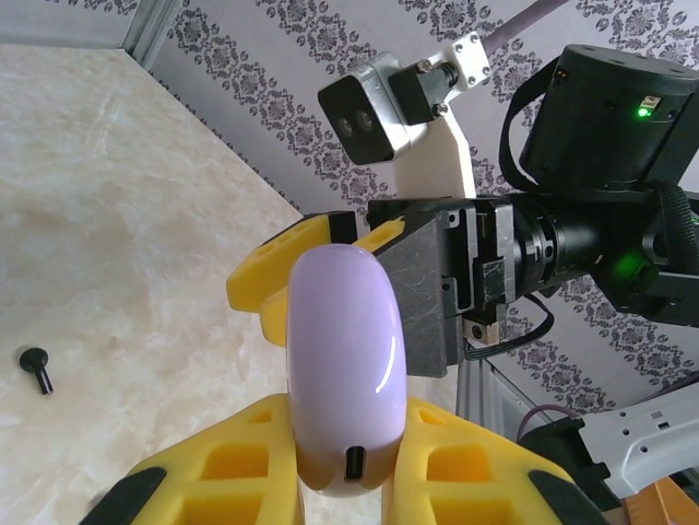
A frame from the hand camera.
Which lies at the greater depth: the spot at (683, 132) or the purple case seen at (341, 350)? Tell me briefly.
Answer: The spot at (683, 132), by depth.
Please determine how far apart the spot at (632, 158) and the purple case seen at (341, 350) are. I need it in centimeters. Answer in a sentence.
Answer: I get 19 centimetres.
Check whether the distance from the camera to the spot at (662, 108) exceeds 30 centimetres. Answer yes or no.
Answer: no
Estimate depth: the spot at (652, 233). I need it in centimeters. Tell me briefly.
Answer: Close to 22 centimetres.
